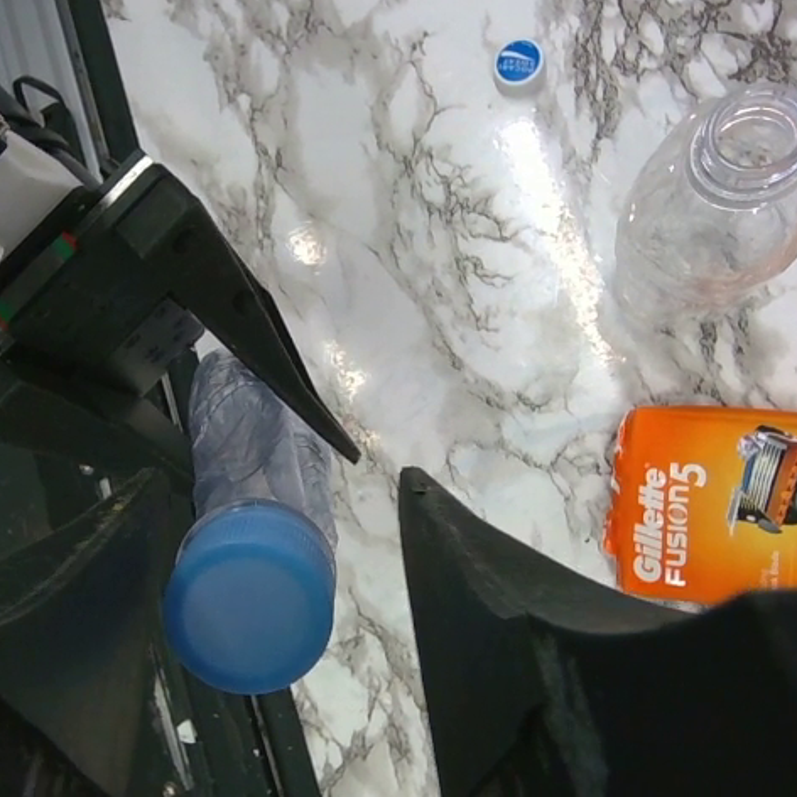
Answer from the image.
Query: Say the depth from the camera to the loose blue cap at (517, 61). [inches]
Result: Estimated at 15.2 in.
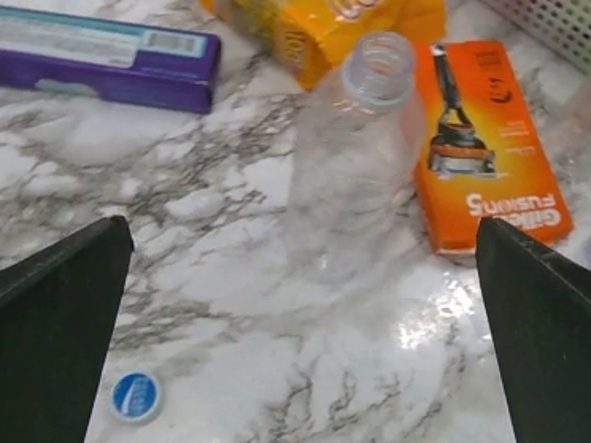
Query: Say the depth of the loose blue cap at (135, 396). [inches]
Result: Estimated at 14.0 in.
